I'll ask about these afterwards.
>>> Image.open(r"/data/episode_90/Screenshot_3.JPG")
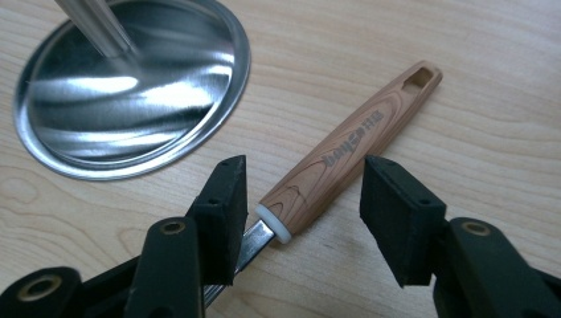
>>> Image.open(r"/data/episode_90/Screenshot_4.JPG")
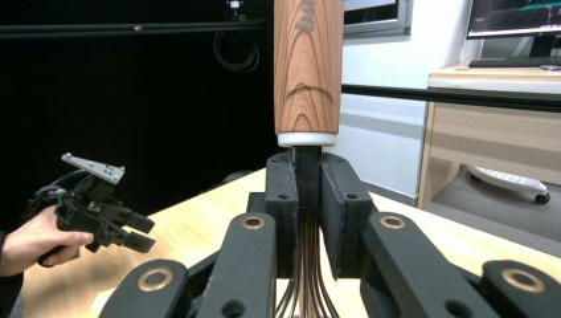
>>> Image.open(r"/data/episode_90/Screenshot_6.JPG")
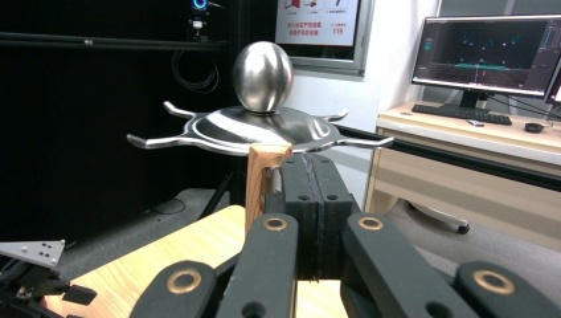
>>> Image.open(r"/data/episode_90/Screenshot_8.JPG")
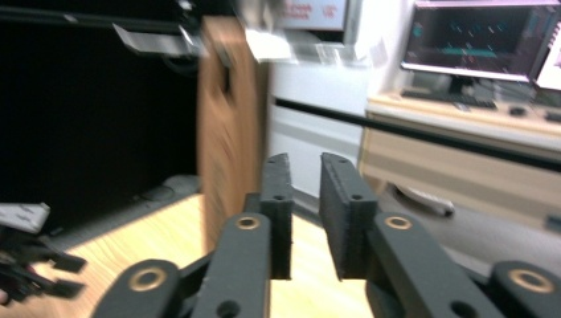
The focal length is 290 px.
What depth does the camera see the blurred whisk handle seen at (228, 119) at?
~16.3 cm.
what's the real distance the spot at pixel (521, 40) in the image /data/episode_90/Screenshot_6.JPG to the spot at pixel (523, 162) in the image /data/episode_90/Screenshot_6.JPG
~62.9 cm.
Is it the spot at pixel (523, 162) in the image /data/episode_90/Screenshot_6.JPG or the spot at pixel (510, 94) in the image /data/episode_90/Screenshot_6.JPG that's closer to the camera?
The spot at pixel (523, 162) in the image /data/episode_90/Screenshot_6.JPG.
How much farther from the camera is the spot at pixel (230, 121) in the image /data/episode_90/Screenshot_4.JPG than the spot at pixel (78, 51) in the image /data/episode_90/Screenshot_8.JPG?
56.4 cm.
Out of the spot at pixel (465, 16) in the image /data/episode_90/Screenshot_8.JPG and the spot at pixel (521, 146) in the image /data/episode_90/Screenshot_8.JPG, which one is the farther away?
The spot at pixel (465, 16) in the image /data/episode_90/Screenshot_8.JPG.
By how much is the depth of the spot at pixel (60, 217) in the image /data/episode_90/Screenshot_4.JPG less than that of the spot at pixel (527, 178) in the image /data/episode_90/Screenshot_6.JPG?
49.5 cm.
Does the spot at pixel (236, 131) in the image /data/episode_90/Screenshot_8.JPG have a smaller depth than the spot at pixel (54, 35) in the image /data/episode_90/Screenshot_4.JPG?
Yes.
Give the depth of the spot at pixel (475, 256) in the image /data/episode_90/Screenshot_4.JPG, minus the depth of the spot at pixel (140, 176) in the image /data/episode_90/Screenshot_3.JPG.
28.2 cm.
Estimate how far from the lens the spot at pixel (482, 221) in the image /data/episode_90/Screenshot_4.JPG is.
~144.5 cm.
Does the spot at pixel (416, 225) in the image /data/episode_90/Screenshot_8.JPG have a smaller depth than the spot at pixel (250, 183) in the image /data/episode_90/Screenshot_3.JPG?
Yes.
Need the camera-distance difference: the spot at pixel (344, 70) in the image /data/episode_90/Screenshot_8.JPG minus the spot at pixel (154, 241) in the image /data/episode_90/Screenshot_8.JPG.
~89.3 cm.
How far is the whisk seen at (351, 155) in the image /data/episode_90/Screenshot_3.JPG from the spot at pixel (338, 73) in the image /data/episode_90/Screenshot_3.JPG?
~6.1 cm.
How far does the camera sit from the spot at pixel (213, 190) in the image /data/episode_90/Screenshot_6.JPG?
~210.8 cm.
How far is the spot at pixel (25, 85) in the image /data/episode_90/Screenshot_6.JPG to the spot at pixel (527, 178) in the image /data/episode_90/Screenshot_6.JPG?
~176.6 cm.
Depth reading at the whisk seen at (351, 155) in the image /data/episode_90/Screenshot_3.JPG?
~13.0 cm.
